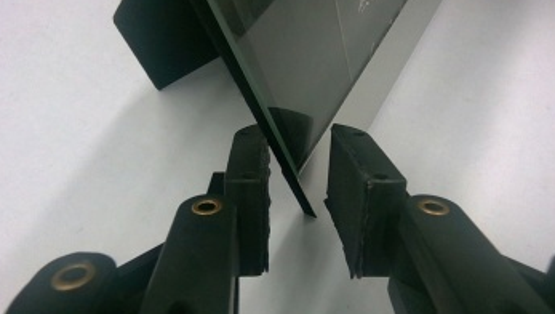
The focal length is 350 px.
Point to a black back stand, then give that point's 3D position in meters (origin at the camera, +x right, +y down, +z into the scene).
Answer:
(160, 32), at (-0.050, -0.053, 0.149)

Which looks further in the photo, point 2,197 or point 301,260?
point 2,197

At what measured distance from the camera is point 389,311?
4.28 inches

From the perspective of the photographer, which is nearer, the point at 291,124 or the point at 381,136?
the point at 291,124

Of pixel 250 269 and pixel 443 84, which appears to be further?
pixel 443 84

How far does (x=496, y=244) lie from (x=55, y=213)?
165 mm

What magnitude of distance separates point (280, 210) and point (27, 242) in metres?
0.099

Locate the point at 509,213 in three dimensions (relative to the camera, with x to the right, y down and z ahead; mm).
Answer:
(81, 20, 120)

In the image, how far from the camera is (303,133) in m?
0.093

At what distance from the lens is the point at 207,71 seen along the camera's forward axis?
0.546 ft

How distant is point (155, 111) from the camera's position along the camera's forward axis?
0.156 metres

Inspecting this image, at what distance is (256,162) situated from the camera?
83 millimetres

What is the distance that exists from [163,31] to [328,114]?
8.9cm

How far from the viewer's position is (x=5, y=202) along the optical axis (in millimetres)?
141

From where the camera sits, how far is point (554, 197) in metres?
0.122

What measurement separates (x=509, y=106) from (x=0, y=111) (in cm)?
23.1

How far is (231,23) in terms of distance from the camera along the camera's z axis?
0.069 m

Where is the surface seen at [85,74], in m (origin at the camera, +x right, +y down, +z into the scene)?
(-0.096, -0.041, 0.173)
